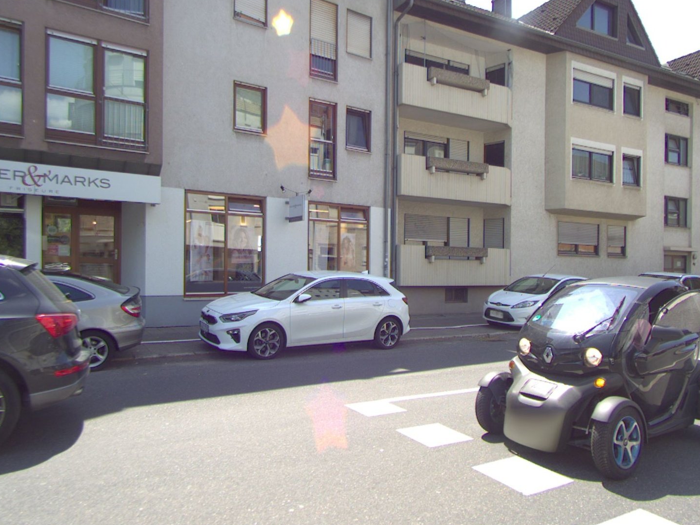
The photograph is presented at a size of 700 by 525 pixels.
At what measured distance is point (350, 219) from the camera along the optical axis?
575 inches

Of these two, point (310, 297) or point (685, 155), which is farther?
point (685, 155)

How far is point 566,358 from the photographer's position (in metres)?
3.94

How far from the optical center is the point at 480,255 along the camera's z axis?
1666cm

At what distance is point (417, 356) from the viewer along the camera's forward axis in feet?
28.1

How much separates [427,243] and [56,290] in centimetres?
1490

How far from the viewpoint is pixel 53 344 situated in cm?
385

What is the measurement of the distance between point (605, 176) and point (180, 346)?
704 inches

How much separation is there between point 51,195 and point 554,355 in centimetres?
979

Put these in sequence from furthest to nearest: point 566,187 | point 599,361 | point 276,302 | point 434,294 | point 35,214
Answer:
point 566,187, point 434,294, point 35,214, point 276,302, point 599,361

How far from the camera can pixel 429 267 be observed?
1573cm

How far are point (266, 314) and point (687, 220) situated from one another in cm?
2332

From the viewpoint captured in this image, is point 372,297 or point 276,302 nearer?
point 276,302

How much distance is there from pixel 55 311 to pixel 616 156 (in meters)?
21.3

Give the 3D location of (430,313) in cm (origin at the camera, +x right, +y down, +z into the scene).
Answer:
(258, 157, 1559)

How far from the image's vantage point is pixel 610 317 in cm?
481

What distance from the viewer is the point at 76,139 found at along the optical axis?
989 cm

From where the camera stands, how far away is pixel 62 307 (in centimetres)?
396

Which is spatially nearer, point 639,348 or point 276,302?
point 639,348

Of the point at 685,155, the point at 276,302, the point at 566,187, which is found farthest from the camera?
the point at 685,155

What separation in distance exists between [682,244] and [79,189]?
2461 cm

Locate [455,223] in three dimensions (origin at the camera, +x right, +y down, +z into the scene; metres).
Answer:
(3.92, -1.41, 18.08)

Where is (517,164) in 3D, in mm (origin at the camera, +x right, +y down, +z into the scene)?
(6171, -3493, 18148)
